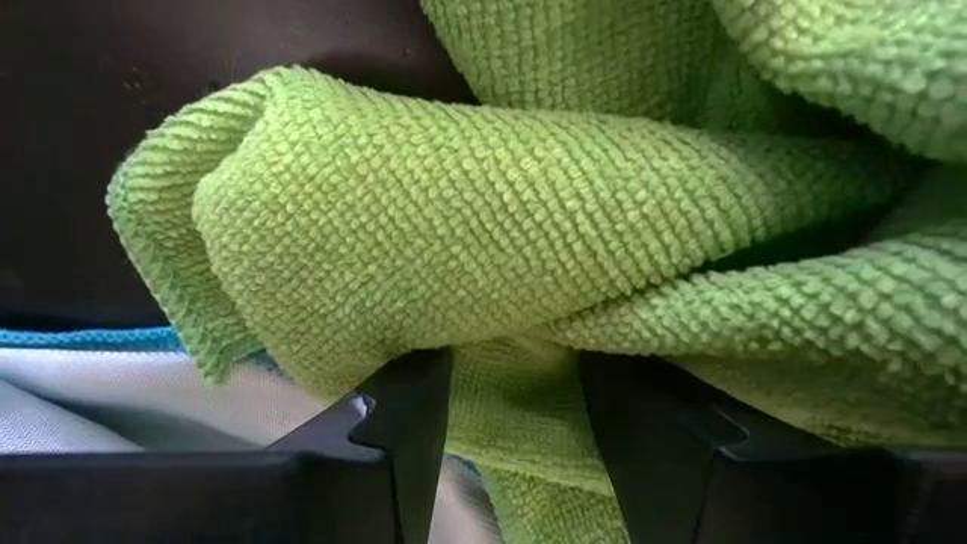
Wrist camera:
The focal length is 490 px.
Lining my fingers up with the green towel at (514, 363) takes a sideways move of 4 mm to the left.
